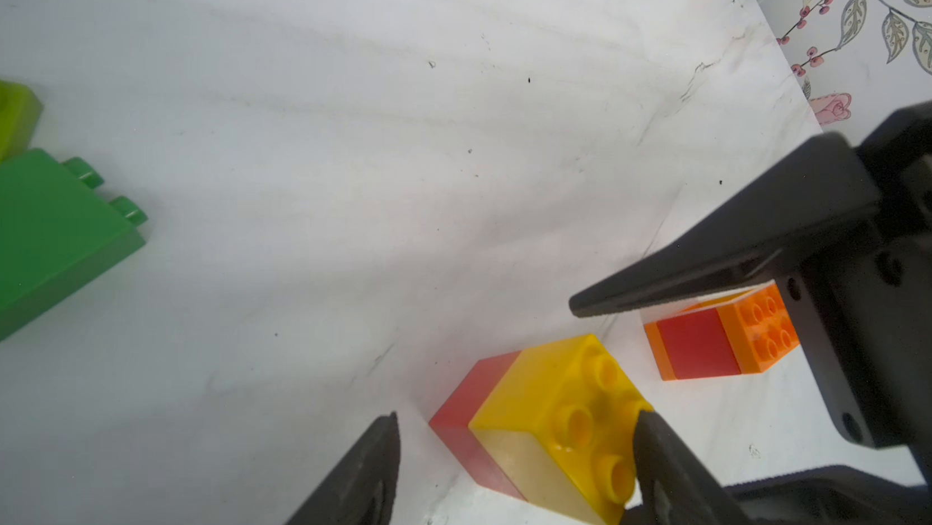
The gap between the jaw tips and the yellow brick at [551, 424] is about 0.4 inches.
